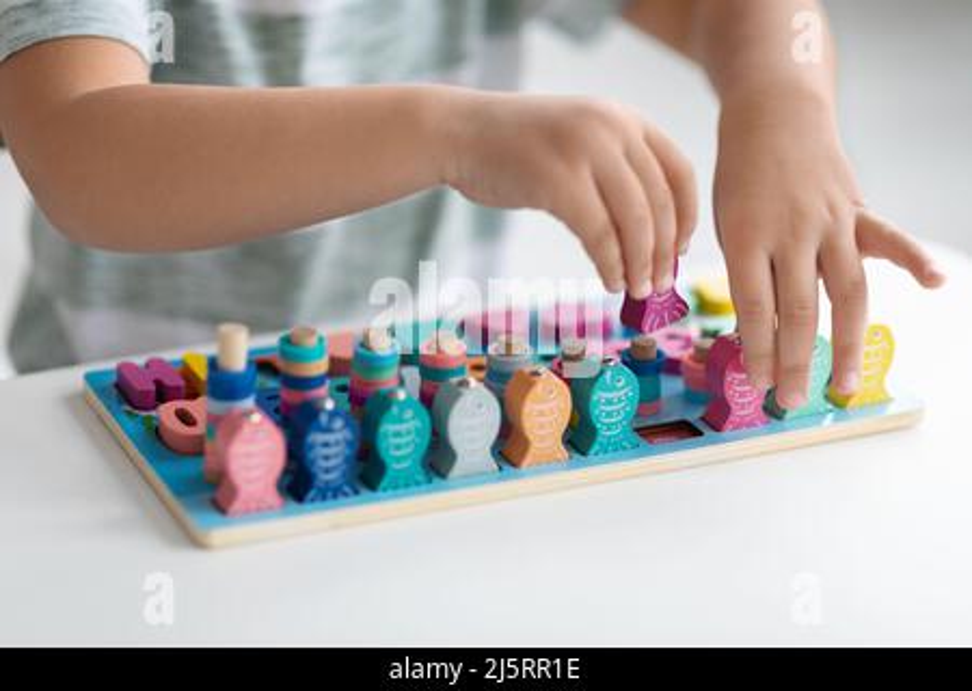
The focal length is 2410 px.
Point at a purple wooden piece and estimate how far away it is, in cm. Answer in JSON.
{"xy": [150, 383], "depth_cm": 120.2}
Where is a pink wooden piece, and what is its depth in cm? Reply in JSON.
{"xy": [249, 463], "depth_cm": 107.5}
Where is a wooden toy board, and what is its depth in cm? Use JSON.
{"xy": [655, 452], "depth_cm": 115.9}
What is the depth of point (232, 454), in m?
1.071
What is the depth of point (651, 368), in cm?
121.1
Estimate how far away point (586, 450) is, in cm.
115.6
